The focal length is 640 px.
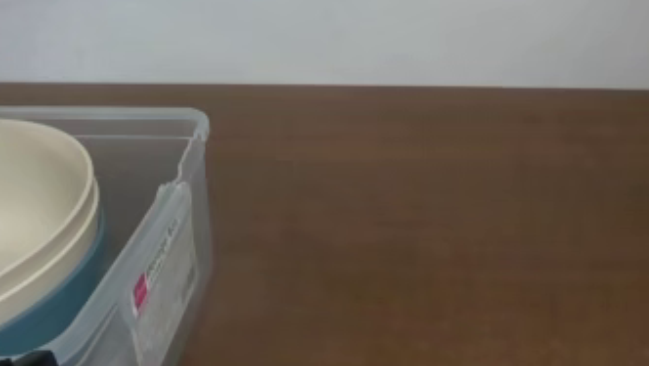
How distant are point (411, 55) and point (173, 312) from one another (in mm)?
369

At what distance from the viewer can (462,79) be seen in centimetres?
59.9

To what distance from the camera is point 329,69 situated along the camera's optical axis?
0.616 m

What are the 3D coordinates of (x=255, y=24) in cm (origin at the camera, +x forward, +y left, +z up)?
(60.3, 6.5, 15.1)

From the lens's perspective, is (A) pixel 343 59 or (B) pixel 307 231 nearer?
(B) pixel 307 231

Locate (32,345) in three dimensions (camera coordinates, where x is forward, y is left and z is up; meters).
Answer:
(0.276, 0.121, -0.067)

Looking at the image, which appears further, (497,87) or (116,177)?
(497,87)

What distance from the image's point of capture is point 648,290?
1.147 ft

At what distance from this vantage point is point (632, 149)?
1.583 ft

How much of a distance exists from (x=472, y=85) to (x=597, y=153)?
15.6 cm

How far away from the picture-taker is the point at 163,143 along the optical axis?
0.356 metres

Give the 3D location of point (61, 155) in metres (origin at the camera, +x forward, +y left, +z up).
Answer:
(0.341, 0.136, 0.015)

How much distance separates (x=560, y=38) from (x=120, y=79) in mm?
435

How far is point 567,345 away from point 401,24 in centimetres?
35.1

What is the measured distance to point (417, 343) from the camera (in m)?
0.332

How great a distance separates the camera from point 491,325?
338mm

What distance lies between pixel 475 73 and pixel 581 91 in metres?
0.101

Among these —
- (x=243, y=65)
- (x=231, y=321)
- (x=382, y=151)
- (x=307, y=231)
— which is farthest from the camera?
(x=243, y=65)

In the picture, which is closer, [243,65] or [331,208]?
[331,208]

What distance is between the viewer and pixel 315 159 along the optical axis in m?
0.501

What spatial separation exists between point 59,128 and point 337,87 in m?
0.306

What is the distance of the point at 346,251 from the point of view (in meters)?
0.401

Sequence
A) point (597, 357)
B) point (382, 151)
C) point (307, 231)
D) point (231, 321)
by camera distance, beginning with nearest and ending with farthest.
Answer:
point (597, 357), point (231, 321), point (307, 231), point (382, 151)
